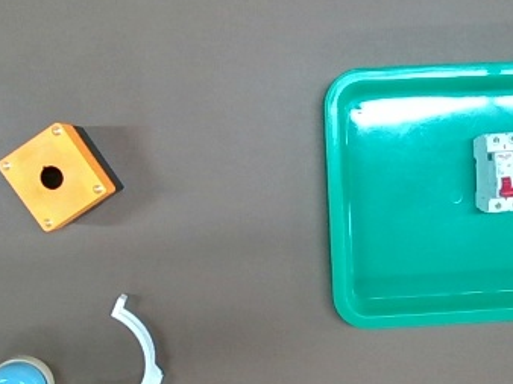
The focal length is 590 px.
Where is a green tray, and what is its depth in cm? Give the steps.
Pixel: (415, 249)
Edges: (486, 64), (497, 321)
Apparent size = √((497 − 486)² + (321 − 64)²) = 257 px
Physical size ≈ 26.0 cm
Distance = focal length × physical size ÷ apparent size = 590 × 26.0 ÷ 257 = 59.7 cm
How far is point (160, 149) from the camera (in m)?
0.604
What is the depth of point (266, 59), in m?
0.593
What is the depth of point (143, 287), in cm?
62.5
